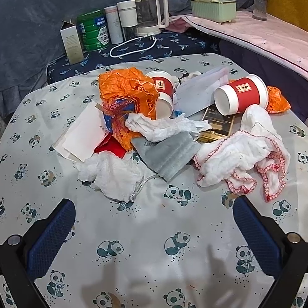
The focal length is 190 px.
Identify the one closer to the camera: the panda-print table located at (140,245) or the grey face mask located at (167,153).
panda-print table
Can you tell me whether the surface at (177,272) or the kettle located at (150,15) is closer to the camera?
surface at (177,272)
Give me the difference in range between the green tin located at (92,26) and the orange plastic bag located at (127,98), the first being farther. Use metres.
0.421
